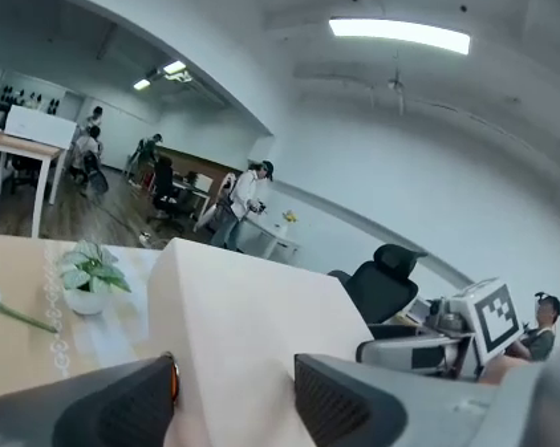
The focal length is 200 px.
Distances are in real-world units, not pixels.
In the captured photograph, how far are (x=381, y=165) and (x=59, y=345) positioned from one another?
3.051 meters

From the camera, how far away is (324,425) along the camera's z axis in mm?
57

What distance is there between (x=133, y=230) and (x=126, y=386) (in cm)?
270.7

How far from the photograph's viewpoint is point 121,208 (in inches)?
99.87

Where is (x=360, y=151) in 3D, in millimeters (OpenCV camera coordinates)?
(1095, -972, 2727)

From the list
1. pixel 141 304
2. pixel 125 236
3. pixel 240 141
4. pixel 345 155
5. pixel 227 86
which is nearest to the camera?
pixel 141 304

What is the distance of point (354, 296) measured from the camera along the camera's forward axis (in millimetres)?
1018

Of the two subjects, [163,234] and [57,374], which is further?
[163,234]

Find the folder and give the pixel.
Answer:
(238, 350)

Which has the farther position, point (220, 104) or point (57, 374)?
point (220, 104)

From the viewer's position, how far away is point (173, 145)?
4686mm

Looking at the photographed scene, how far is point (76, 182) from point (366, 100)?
4945mm

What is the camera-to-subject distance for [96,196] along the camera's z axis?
2414 mm

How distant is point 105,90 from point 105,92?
0.031m

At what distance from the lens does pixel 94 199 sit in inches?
90.16

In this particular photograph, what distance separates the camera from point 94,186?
8.785 feet

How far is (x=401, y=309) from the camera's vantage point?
74.6cm

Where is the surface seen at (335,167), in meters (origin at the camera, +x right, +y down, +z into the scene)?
(0.771, -0.775, 2.851)
